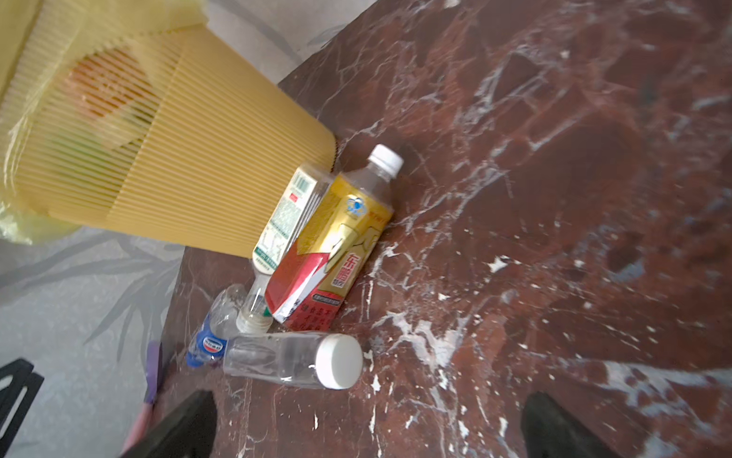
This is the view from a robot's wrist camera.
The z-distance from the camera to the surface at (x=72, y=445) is 24 in.
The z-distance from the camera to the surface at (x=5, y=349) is 22 in.
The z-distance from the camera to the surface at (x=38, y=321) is 24 in.
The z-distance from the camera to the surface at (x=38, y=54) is 9 in.
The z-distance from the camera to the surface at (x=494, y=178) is 10 in.
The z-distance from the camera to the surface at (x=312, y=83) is 21 in.
